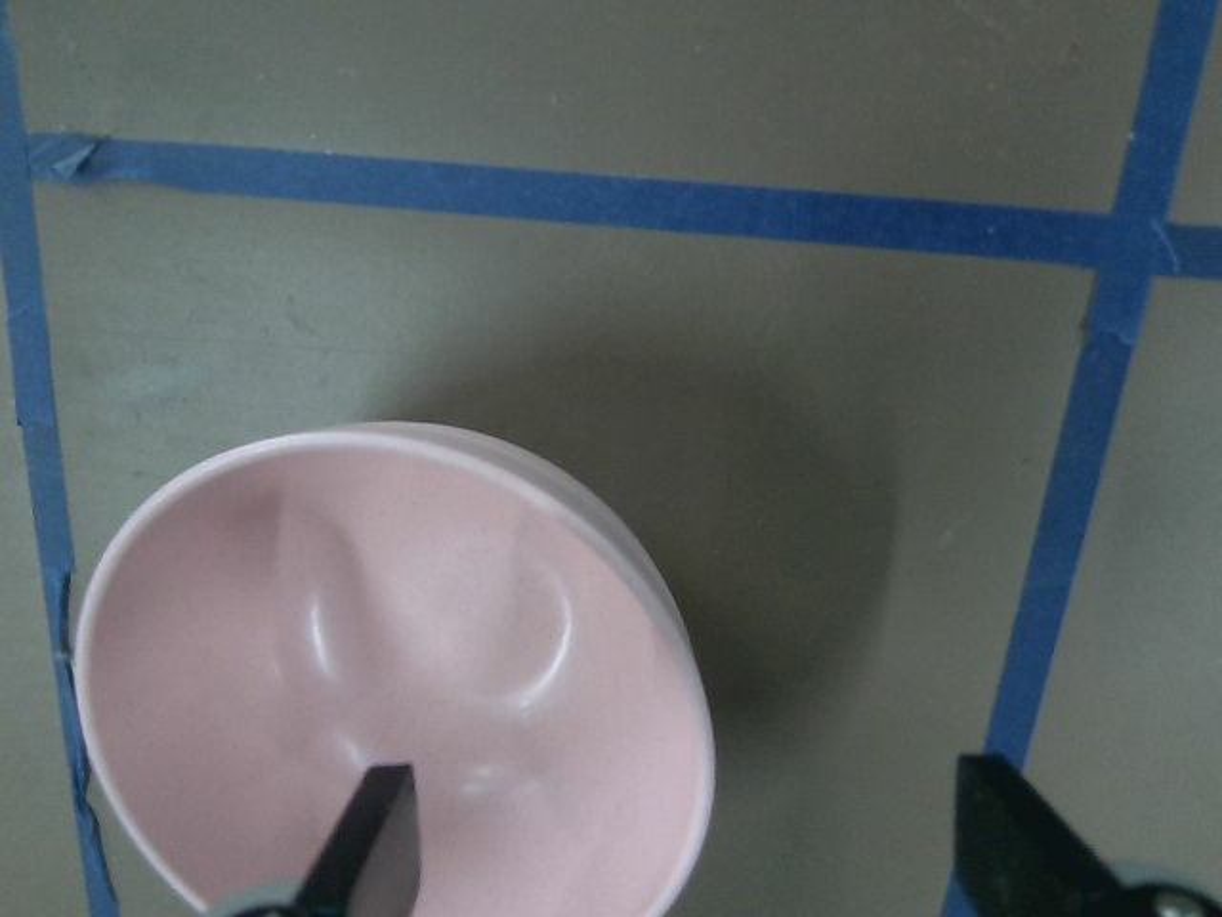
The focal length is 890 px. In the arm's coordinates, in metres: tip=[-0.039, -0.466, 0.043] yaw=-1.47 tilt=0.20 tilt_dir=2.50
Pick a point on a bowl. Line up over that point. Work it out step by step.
Bowl: pixel (333, 602)
Where the gripper would land: (681, 780)
Offset right in the picture ≈ -0.087 m
Offset up in the picture ≈ 0.011 m
Picture right, in the arm's axes = (cos(yaw), sin(yaw)) = (cos(-1.47), sin(-1.47)) = (0.101, -0.995)
Picture up, in the arm's axes = (-sin(yaw), cos(yaw)) = (0.995, 0.101)
Move = offset right · picture right + offset up · picture up = -0.087 · (0.101, -0.995) + 0.011 · (0.995, 0.101) = (0.002, 0.088) m
New position = tip + move = (-0.039, -0.466) + (0.002, 0.088) = (-0.037, -0.378) m
Distance to move = √(0.002² + 0.088²) = 0.088 m
Lined up before the move (within 0.02 m)? 0.088 ≥ 0.02, so no
